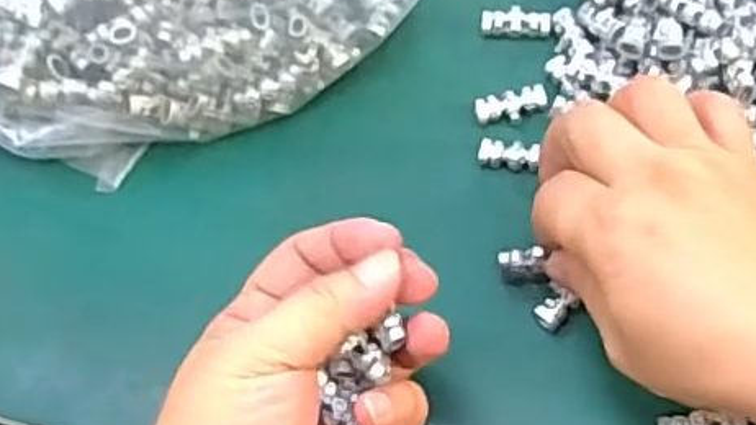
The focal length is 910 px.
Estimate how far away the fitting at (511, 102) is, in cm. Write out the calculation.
Edges: (473, 114), (549, 97)
True size ≈ 3.2 cm
Size in pixels = √((549 − 473)² + (114 − 97)²) = 78 px
Depth = focal length × true size / size in pixels = 910 × 3.2 / 78 = 37.3 cm
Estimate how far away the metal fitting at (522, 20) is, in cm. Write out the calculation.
Edges: (479, 22), (555, 23)
True size ≈ 3.3 cm
Size in pixels = √((555 − 479)² + (23 − 22)²) = 76 px
Depth = focal length × true size / size in pixels = 910 × 3.3 / 76 = 39.5 cm
